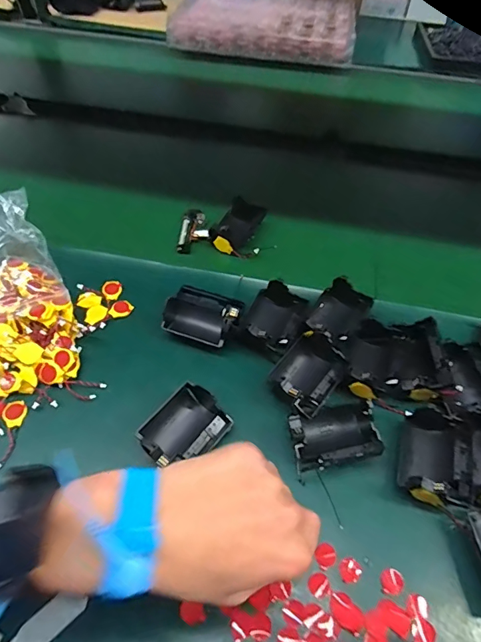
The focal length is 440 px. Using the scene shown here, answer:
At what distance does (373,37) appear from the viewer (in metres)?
1.097

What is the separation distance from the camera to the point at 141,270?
1.593 ft

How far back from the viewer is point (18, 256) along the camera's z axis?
18.68 inches

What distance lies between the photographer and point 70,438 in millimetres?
387

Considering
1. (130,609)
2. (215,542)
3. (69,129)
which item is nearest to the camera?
(215,542)

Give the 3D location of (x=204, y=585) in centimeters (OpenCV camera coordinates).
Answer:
(-1.9, 13.8, 23.4)

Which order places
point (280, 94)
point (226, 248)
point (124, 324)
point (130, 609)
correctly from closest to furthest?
point (130, 609) < point (124, 324) < point (226, 248) < point (280, 94)

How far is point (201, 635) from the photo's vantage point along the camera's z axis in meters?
0.310

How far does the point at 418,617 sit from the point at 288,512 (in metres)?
0.156

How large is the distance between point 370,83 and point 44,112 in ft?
2.068

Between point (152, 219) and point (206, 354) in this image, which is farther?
point (152, 219)

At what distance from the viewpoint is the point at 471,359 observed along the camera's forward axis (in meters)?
0.415

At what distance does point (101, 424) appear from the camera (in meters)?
0.392

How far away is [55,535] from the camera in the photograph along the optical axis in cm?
22.5

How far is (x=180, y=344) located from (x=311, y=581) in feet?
0.750

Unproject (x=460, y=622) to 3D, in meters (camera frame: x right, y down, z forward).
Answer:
(0.157, 0.215, 0.318)

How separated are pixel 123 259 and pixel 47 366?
0.144 metres

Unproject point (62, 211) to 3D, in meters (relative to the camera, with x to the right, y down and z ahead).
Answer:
(-0.239, -0.148, 0.594)

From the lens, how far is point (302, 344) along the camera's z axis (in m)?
0.421

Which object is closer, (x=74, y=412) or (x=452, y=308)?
(x=74, y=412)

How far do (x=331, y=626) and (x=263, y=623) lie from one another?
1.89 inches

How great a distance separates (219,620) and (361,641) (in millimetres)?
99

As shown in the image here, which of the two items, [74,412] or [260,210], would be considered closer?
[74,412]
